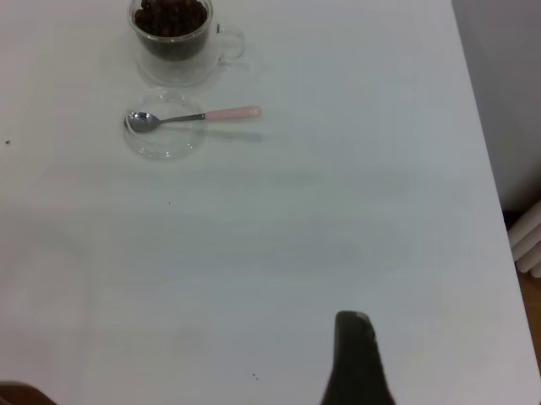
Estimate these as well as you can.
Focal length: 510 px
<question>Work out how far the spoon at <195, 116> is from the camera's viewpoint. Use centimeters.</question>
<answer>55.2 centimeters from the camera.</answer>
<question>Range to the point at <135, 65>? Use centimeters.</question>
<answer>The point at <135, 65> sits about 58.1 centimeters away.</answer>
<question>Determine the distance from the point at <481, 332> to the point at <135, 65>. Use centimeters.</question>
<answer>Approximately 44.9 centimeters.</answer>
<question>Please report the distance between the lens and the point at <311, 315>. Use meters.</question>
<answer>The point at <311, 315> sits about 0.460 meters away.</answer>
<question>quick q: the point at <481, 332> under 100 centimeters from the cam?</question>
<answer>Yep.</answer>
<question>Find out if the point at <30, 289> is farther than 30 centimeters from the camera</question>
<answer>Yep.</answer>
